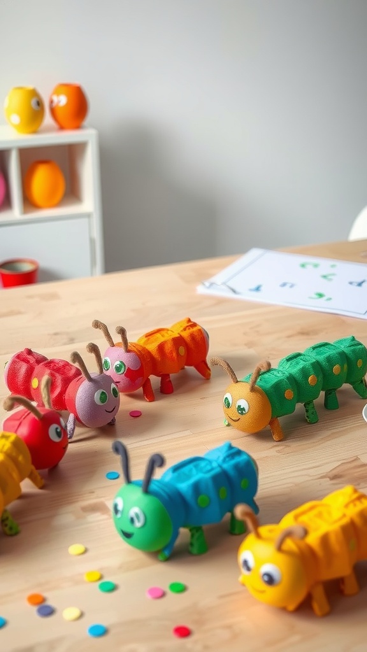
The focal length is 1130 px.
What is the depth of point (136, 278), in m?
1.411
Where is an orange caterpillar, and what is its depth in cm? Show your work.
Location: (155, 356)
Edge pixels: (104, 365), (208, 346)
Apparent span = sqrt((208 - 104)^2 + (365 - 346)^2) = 106 px
Real span: about 10.5 cm
Depth = focal length * real span / apparent span = 1130 * 10.5 / 106 = 111.9 cm
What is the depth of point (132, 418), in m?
1.084
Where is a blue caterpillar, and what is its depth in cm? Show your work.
Location: (183, 498)
Edge pixels: (113, 521), (257, 472)
Apparent span = sqrt((257 - 113)^2 + (521 - 472)^2) = 152 px
Real span: about 12.1 cm
Depth = focal length * real span / apparent span = 1130 * 12.1 / 152 = 90.0 cm
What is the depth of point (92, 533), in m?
0.932
